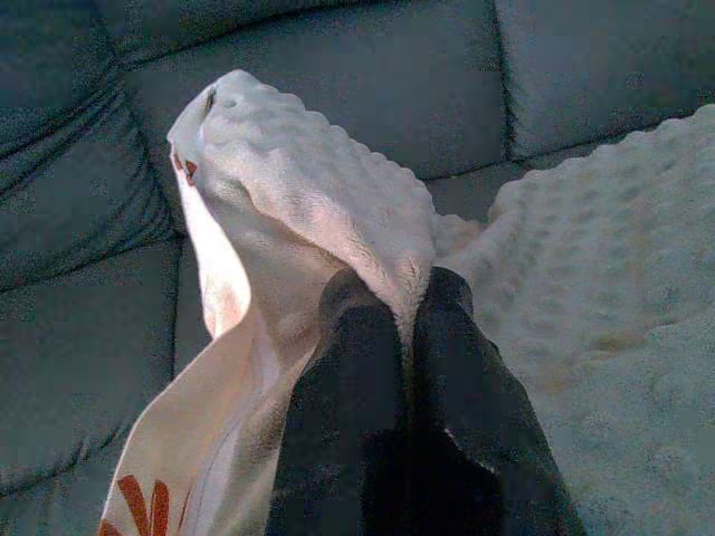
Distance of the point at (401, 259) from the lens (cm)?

9.1 centimeters

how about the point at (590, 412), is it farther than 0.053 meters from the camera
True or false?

True

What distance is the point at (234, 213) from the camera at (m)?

0.126 meters

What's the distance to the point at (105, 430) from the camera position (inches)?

17.7 inches

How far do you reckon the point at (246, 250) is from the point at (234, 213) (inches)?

0.6 inches

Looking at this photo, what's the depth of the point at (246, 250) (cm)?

11.7 centimeters

